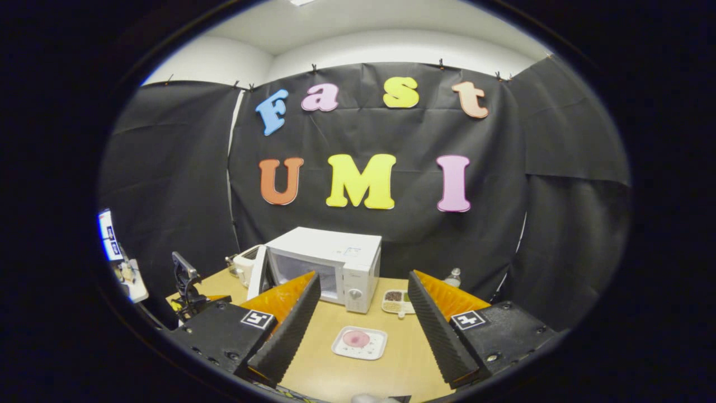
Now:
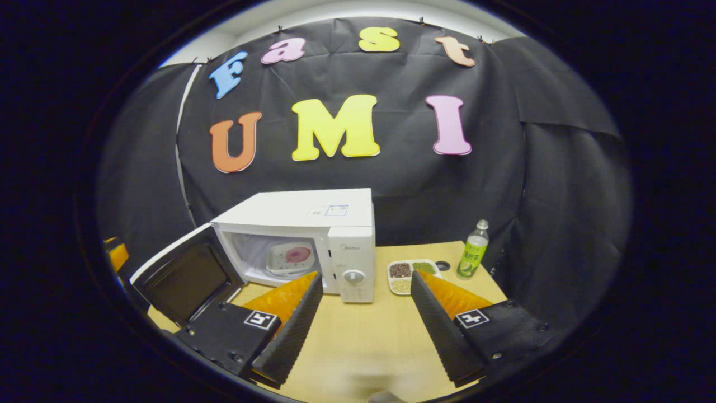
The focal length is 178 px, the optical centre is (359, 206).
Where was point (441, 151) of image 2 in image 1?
[443, 209]
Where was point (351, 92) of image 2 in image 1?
[376, 150]
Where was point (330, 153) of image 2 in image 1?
[355, 203]
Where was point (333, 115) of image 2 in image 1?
[360, 171]
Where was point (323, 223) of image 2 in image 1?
[341, 259]
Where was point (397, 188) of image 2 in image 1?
[404, 236]
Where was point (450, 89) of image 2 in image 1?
[460, 147]
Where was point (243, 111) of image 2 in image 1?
[288, 154]
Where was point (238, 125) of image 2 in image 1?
[284, 166]
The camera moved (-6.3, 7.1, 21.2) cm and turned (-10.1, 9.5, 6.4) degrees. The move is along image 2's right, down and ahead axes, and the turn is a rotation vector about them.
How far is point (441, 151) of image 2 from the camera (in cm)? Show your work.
Match in image 1: (443, 209)
Lens distortion: too large to triangulate
Estimated depth ≈ 65.2 cm
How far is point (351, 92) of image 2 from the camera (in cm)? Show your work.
Match in image 1: (376, 150)
Lens distortion: too large to triangulate
Estimated depth ≈ 59.7 cm
